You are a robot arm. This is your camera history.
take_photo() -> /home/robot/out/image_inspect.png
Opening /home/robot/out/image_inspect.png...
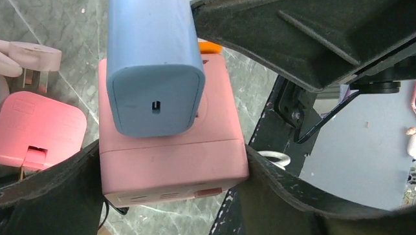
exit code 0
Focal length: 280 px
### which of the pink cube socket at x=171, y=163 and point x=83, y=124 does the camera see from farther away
Point x=83, y=124

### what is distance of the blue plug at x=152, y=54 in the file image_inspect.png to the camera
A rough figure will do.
7 centimetres

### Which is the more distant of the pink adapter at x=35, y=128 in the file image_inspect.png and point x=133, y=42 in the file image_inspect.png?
The pink adapter at x=35, y=128 in the file image_inspect.png

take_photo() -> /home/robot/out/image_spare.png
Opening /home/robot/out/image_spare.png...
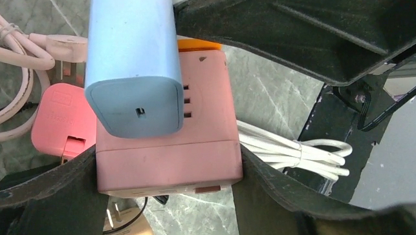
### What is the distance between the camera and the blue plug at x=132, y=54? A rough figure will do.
8 centimetres

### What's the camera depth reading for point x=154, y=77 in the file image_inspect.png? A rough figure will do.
7 centimetres

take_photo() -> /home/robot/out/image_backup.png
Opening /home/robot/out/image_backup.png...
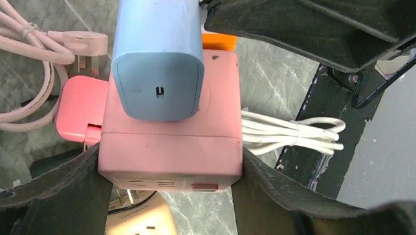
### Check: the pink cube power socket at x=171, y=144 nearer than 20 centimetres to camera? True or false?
True

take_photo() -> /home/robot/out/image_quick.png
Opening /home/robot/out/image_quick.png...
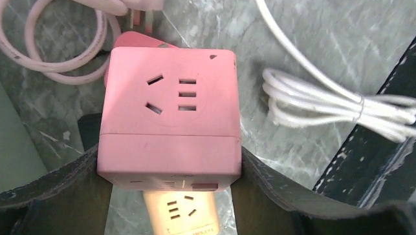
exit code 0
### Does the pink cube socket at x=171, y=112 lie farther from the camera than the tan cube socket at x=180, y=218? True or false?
False

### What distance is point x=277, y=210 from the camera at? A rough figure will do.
7 centimetres

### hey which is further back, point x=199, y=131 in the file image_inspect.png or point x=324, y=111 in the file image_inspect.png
Point x=324, y=111 in the file image_inspect.png

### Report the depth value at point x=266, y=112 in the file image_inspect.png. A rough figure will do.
39 centimetres

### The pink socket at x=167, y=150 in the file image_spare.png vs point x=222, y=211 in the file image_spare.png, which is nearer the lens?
The pink socket at x=167, y=150 in the file image_spare.png

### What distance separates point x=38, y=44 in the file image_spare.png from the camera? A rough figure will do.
20 centimetres

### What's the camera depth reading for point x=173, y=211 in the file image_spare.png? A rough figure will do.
28 centimetres

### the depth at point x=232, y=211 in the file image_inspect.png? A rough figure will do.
11 centimetres

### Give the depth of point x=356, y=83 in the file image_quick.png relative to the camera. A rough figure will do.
31 centimetres

